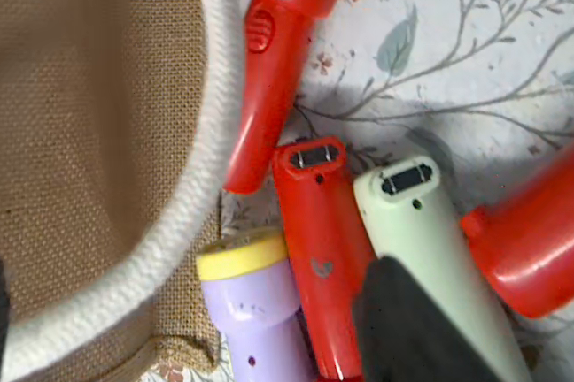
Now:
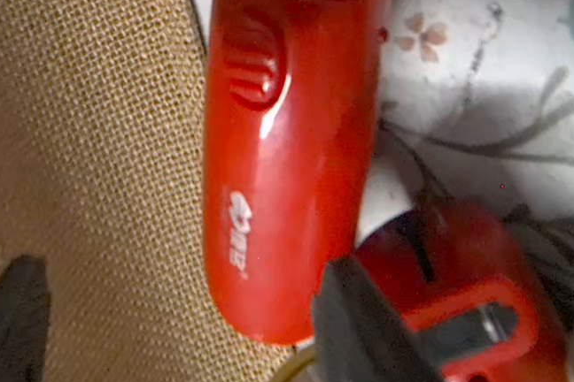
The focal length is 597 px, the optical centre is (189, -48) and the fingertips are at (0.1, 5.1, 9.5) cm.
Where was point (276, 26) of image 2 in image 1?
[273, 25]
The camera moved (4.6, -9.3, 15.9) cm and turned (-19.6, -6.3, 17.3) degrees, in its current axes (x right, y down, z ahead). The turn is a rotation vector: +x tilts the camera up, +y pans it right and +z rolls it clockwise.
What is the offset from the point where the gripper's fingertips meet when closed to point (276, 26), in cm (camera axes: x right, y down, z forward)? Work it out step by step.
Same point in image 1: (273, 25)
Lens distortion: small
With the camera's turn undone = (273, 25) rotated by (19.6, 6.3, -17.3) degrees = (331, -220)
Disparity in y = -220 - 26 = -246 px
Pixels from centre = -220 - (-48) = -172 px
Depth = (focal length * move down - pixels from centre * move ahead) / disparity = (597 * (-9.3) - (-172) * 15.9) / (-246) = (-5552.1 - (-2734.8)) / (-246) = -2817.3 / (-246) = 11.5 cm
Right of the camera = (x - centre x) * depth / focal length = (276 - 189) * 11.5 / 597 = 1.7 cm
Down from the camera = (y - centre y) * depth / focal length = (26 - (-48)) * 11.5 / 597 = 1.4 cm
From the fingertips = (right, down, depth) - fingertips = (1.7, 1.4, 11.5) - (0.1, 5.1, 9.5) = (1.6, -3.7, 2.0) cm
Between the fingers? no
